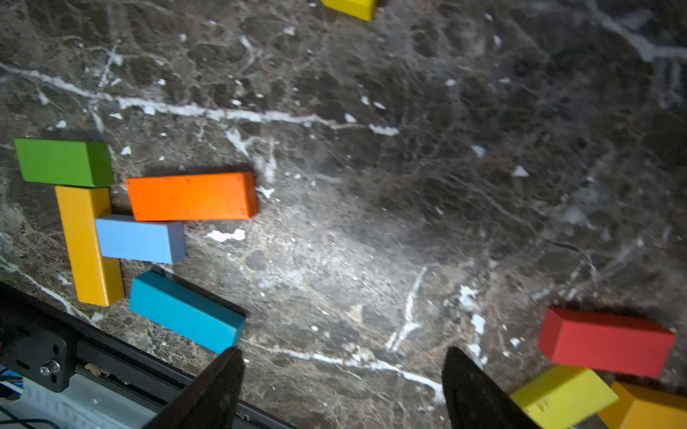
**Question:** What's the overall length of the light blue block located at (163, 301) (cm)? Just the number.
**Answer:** 9.5

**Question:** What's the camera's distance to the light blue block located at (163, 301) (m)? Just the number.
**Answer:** 0.187

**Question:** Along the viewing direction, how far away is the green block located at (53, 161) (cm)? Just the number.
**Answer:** 17.0

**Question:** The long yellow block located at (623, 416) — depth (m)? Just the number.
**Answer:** 0.161

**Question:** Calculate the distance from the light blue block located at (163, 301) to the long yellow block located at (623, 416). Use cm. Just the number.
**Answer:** 33.5

